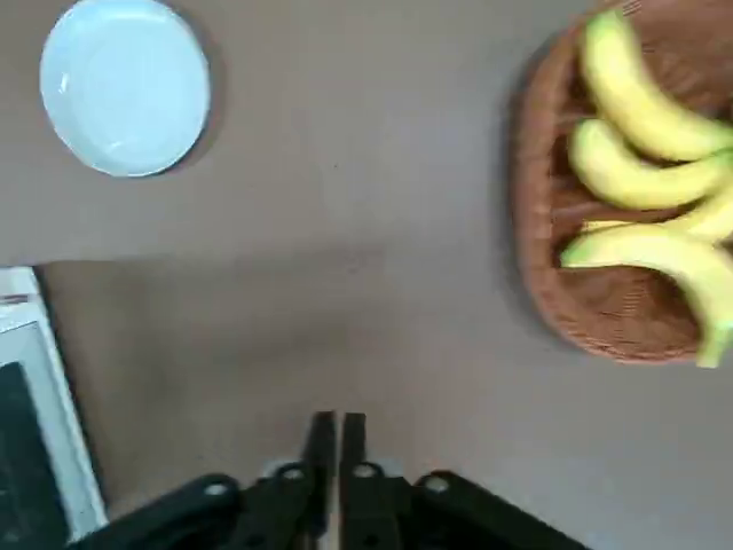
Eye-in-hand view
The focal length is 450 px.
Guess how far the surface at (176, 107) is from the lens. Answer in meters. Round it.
about 0.45 meters
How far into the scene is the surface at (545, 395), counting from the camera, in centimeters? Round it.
about 48 centimeters
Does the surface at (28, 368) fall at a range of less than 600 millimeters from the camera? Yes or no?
yes
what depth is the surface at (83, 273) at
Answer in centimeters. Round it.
about 51 centimeters
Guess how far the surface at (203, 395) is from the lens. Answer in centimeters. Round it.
about 53 centimeters
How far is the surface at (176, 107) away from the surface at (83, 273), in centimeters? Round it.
about 22 centimeters
